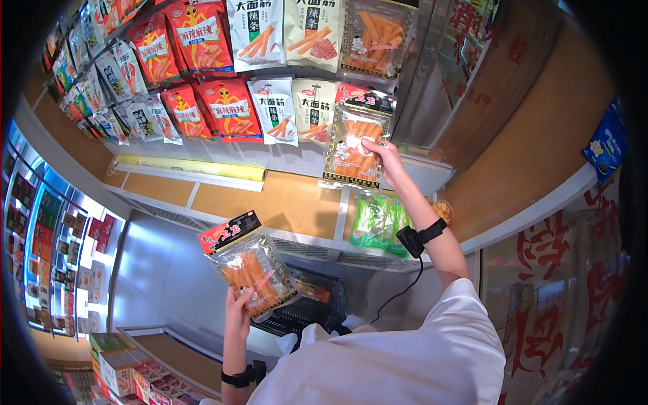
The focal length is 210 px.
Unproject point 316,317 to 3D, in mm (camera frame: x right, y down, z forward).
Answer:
(-16, 736, 1196)

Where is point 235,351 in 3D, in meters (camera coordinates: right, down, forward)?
(-0.171, 0.304, 0.320)

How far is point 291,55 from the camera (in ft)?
1.238

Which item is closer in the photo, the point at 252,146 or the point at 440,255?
the point at 440,255

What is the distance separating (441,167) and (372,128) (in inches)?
19.40

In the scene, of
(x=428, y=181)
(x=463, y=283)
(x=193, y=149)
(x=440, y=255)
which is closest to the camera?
(x=463, y=283)

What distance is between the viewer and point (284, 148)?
0.824m

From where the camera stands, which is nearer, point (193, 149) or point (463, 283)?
point (463, 283)

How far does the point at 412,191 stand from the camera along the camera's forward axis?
1.237 ft

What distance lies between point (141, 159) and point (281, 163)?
113.2 centimetres

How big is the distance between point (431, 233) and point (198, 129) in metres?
0.779

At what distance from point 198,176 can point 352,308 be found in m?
1.313

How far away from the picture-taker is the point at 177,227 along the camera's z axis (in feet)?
5.125

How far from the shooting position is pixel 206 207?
0.994m

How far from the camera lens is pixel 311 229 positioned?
3.048 feet

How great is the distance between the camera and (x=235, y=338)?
1.091 feet

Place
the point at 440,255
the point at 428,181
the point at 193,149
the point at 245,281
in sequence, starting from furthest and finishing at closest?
1. the point at 193,149
2. the point at 428,181
3. the point at 245,281
4. the point at 440,255

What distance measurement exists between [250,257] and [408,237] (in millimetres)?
323

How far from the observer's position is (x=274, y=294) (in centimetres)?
41.2

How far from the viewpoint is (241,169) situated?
101.4 centimetres

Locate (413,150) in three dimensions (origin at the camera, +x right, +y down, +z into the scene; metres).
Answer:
(0.540, -0.302, 1.077)

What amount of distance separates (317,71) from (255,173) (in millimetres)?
654
